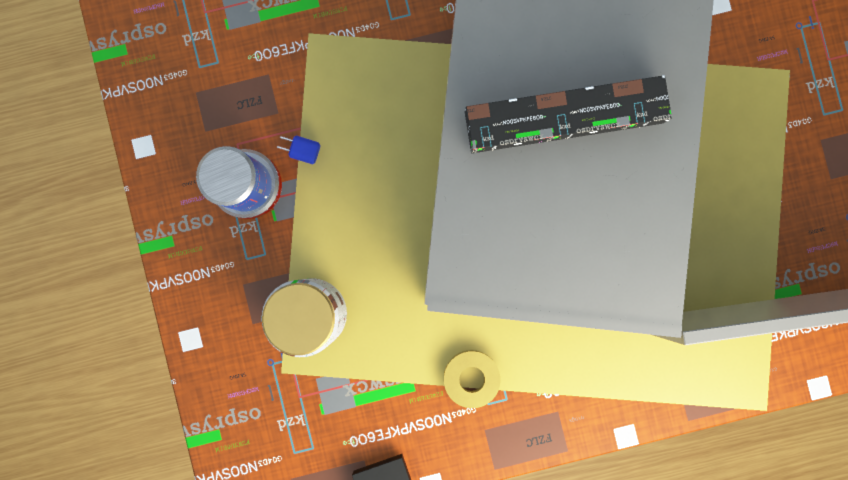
sensor-to-pixel <504, 154> distance: 100.0 cm
depth at the box located at <568, 114>: 96.4 cm
depth offset pixel <142, 402> relative to the can located at <233, 179>: 109.2 cm
closest to lens, the jar located at <303, 316> or pixel <89, 198>: the jar located at <303, 316>
